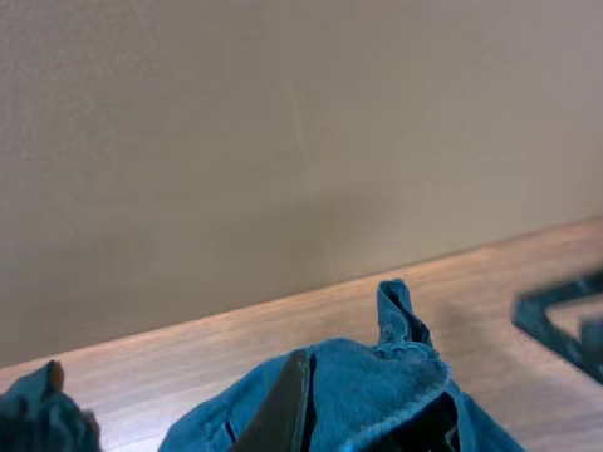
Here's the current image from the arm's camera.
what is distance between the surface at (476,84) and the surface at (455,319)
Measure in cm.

27.6 cm

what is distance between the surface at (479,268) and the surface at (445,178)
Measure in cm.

15.3 cm

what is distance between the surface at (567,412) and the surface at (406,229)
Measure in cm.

25.5 cm

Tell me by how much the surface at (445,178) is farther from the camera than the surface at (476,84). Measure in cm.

8.3 cm

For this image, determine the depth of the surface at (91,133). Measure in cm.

36.1 cm

